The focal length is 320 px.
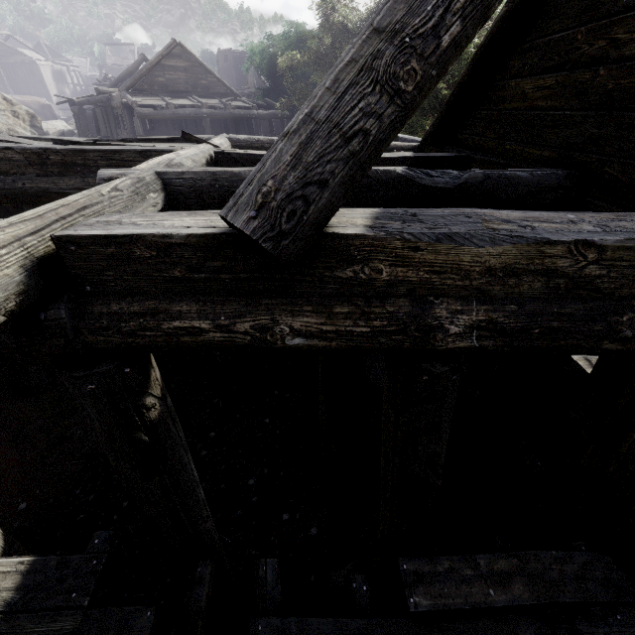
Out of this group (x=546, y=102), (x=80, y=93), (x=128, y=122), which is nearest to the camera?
(x=546, y=102)

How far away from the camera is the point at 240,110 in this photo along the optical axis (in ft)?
78.0

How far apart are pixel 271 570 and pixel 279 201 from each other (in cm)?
338

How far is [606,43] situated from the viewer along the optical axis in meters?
2.93

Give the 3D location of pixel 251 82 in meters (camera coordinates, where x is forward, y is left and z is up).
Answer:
(45.56, 9.47, 33.67)

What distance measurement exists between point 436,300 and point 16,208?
33.9 feet

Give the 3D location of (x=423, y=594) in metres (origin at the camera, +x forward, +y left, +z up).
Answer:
(2.78, -0.93, -2.43)

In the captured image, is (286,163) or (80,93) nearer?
(286,163)

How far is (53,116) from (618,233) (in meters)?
58.3

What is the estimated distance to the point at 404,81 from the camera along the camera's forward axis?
1457mm

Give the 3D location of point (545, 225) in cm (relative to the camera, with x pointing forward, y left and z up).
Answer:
(190, -136, 55)

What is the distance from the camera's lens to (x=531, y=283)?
1.87 metres

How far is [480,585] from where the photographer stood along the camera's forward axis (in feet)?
9.40

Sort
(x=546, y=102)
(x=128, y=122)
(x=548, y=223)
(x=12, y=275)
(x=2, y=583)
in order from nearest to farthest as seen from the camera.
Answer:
(x=12, y=275) → (x=548, y=223) → (x=2, y=583) → (x=546, y=102) → (x=128, y=122)

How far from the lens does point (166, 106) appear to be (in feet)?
68.0

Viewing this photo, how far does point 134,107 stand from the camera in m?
19.8

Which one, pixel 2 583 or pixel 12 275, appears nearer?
pixel 12 275

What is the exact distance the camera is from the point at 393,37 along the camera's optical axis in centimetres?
141

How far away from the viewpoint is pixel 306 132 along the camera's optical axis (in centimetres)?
141

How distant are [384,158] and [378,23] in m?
3.91

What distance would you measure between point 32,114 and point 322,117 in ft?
105

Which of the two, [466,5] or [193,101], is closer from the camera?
[466,5]

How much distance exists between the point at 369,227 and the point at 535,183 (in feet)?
8.34
